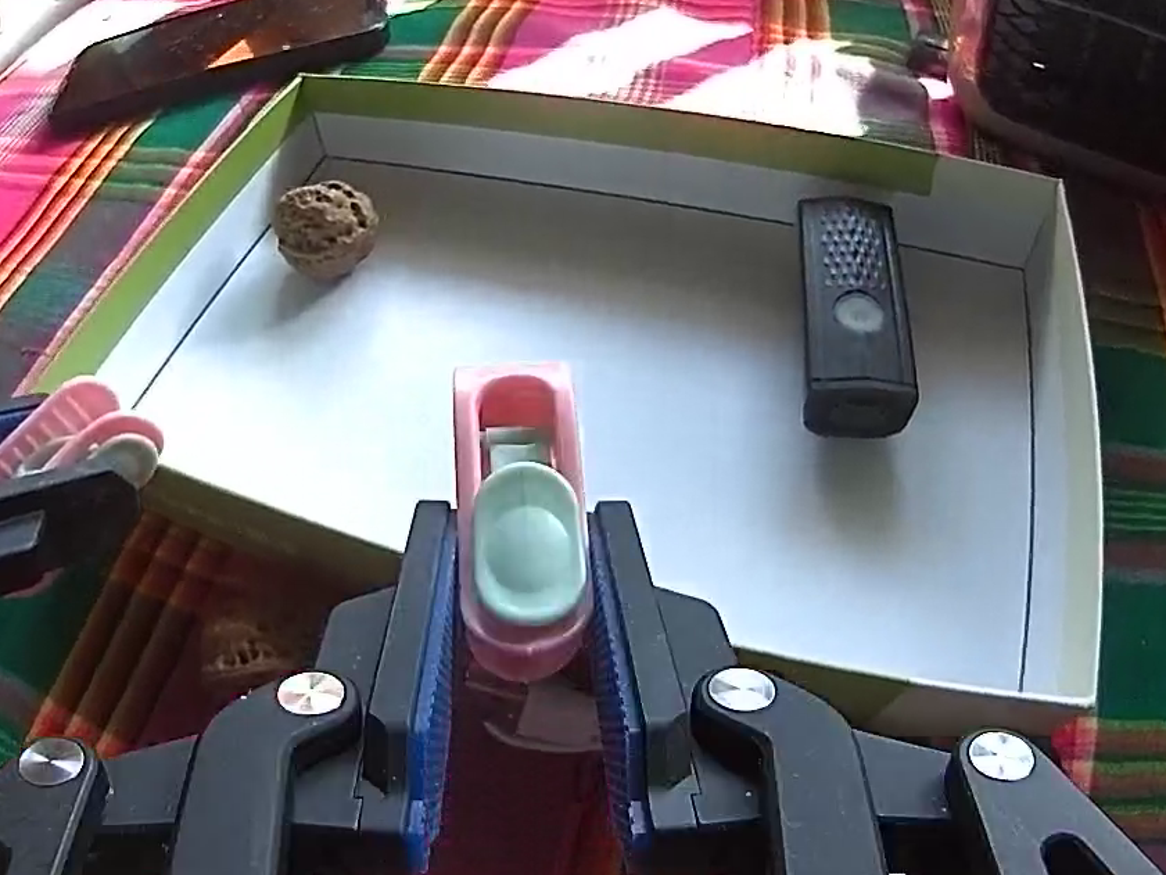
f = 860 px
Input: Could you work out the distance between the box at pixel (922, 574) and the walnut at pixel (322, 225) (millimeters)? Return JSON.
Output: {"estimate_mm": 178}
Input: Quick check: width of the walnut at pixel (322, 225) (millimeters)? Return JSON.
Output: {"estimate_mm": 29}
